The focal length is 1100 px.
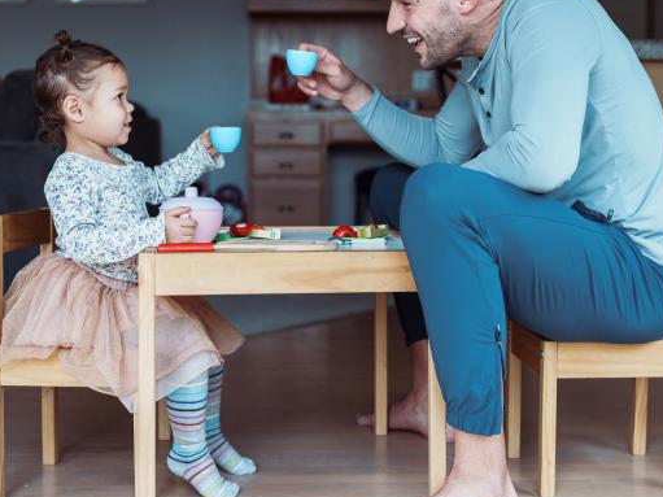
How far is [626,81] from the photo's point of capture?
1820 millimetres

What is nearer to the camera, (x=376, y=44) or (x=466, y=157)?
(x=466, y=157)

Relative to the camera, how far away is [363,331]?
3795mm

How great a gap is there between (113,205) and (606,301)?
87cm

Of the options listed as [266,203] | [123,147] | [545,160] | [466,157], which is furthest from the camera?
[266,203]

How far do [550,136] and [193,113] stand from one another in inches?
190

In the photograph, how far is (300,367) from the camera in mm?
3128

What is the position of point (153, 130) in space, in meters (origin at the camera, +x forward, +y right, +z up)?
(4.71, -0.76, 0.50)

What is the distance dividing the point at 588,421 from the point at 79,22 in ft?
14.9

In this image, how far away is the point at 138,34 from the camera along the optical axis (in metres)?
6.24

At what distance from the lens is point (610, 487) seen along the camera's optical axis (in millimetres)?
1992

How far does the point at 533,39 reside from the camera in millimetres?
1730

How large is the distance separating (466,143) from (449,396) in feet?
2.36

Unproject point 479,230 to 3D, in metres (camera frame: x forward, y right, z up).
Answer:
(1.67, 0.22, 0.03)

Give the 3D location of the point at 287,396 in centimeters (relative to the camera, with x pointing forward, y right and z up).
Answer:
(275, -11, -37)

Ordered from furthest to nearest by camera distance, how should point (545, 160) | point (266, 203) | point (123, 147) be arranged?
point (266, 203) > point (123, 147) > point (545, 160)

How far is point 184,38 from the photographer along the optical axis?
6.27m

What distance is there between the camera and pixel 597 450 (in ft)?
7.36

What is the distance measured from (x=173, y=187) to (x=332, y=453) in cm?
62

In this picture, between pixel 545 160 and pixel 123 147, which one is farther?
pixel 123 147

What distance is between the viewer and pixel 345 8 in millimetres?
5971

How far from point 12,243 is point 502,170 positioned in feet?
2.78

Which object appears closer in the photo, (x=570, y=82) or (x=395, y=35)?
(x=570, y=82)
